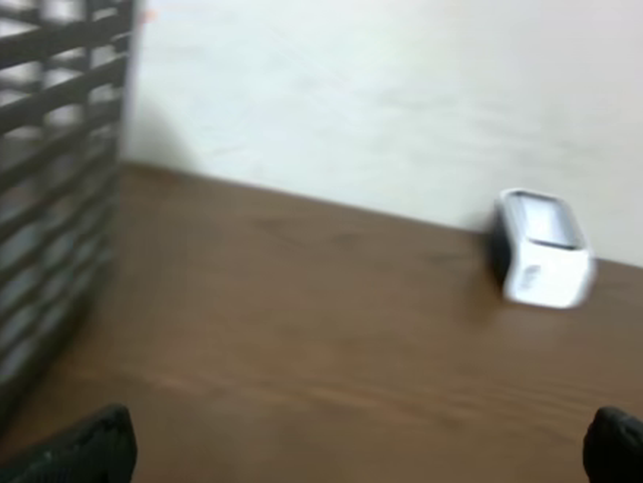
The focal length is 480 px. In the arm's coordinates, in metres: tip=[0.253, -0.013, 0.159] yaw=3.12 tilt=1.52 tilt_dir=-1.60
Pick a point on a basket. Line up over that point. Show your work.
Basket: pixel (8, 66)
Where the gripper would land: below the image
Gap right in the image ≈ -0.132 m
Gap up in the image ≈ 0.111 m
Image right, in the arm's axes = (cos(yaw), sin(yaw)) = (cos(3.12), sin(3.12)) = (-1.000, 0.022)
Image up, in the arm's axes = (-sin(yaw), cos(yaw)) = (-0.022, -1.000)
Move = gap right × image right + gap up × image up = -0.132 × (-1.000, 0.022) + 0.111 × (-0.022, -1.000) = (0.130, -0.114) m
New position = tip + move = (0.253, -0.013) + (0.130, -0.114) = (0.383, -0.127) m
Distance to move = √(0.130² + (-0.114)²) = 0.173 m
Lined up before the move (within 0.02 m)? 0.173 ≥ 0.02, so no
